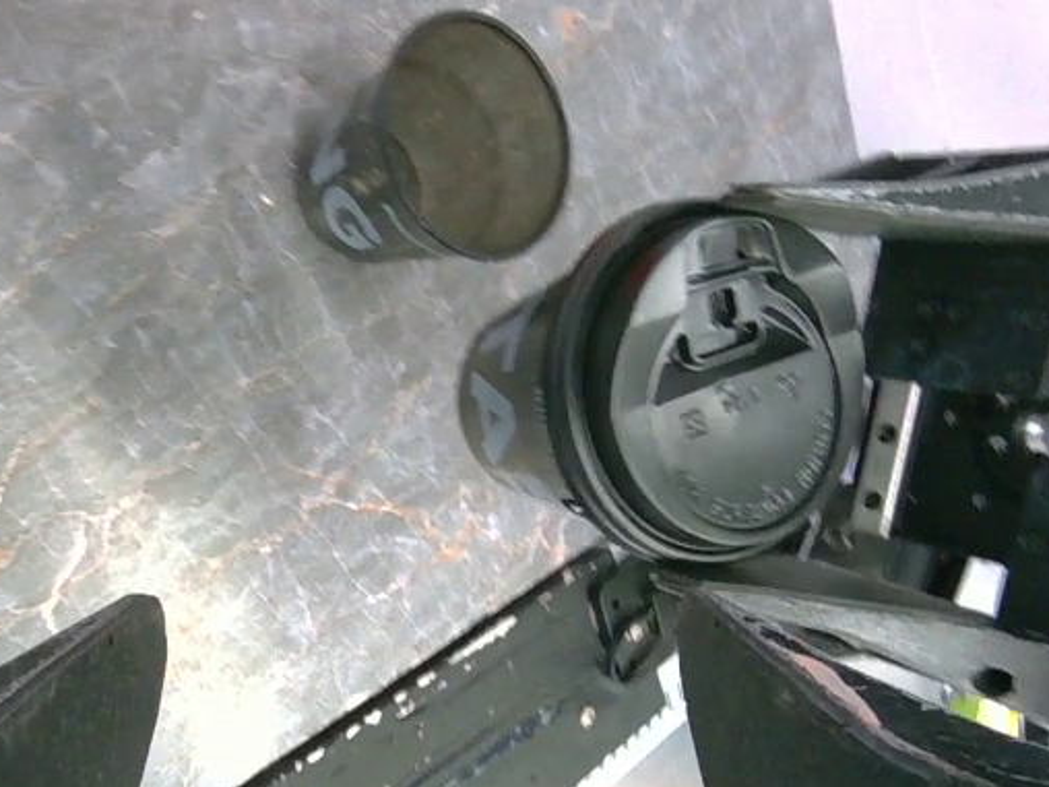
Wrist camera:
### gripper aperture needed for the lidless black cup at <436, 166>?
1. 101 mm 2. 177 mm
1

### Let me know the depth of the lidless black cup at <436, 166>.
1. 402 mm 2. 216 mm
1

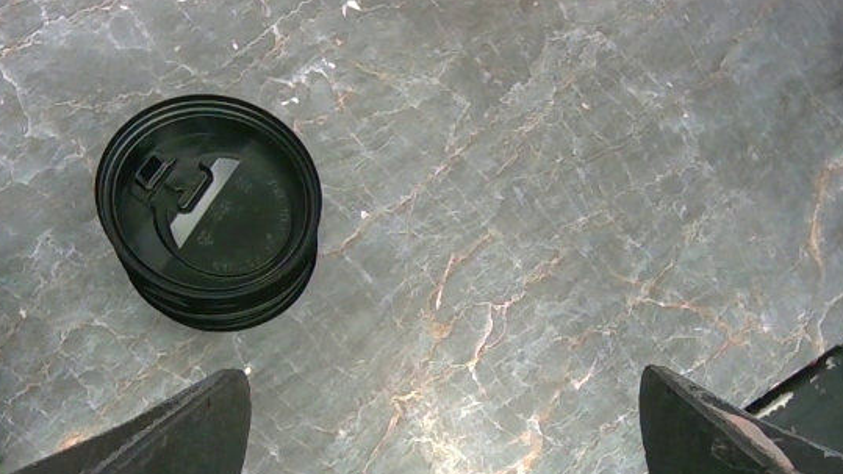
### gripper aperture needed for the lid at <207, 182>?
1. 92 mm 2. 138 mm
1

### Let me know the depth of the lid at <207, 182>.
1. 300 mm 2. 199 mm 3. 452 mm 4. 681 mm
1

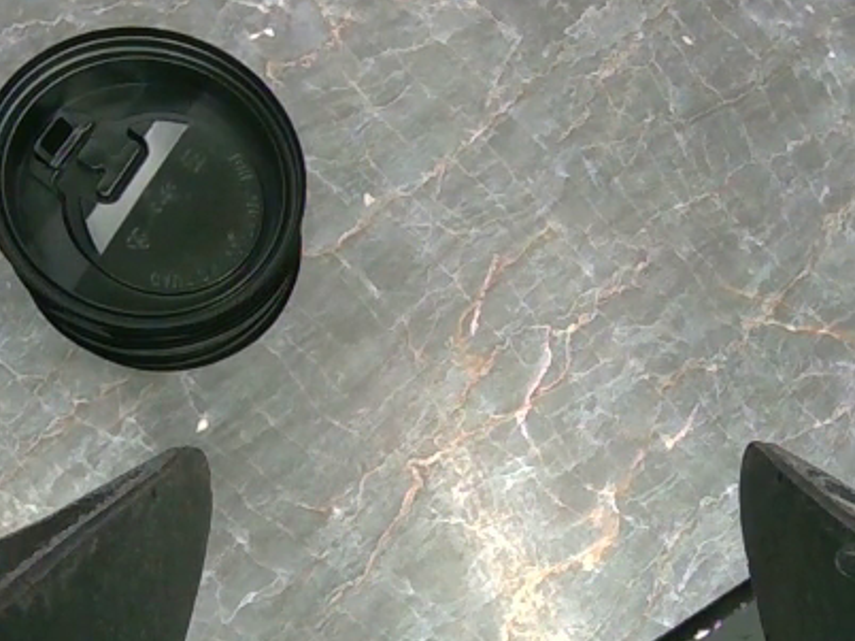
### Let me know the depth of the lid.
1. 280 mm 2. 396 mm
1

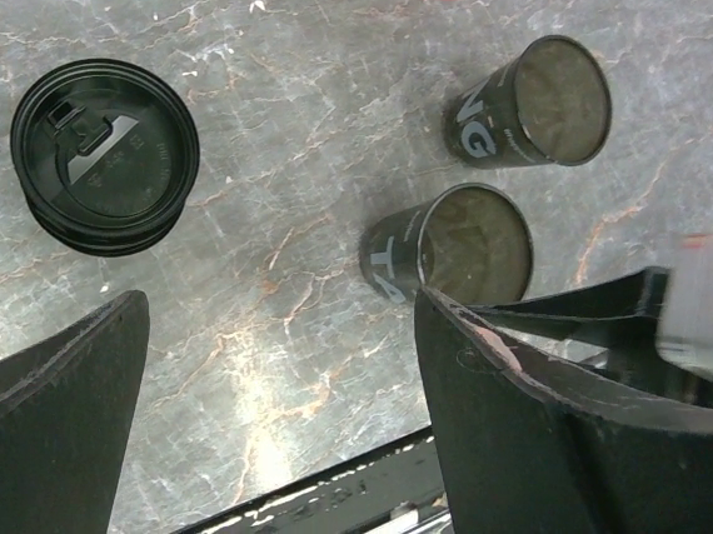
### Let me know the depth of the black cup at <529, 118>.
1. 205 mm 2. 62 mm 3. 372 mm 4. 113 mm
3

